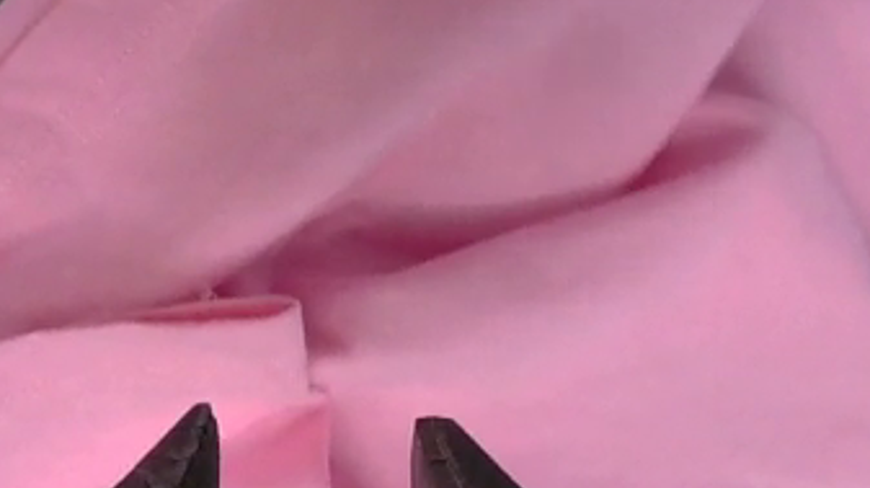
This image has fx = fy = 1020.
### left or right to line up w/ the pink t-shirt near (548, 215)? Format: JSON
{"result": "right"}

### The pink t-shirt near (548, 215): how far in front of the fingers, along the direction the hand points in cm? Format: JSON
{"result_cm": 6.6}

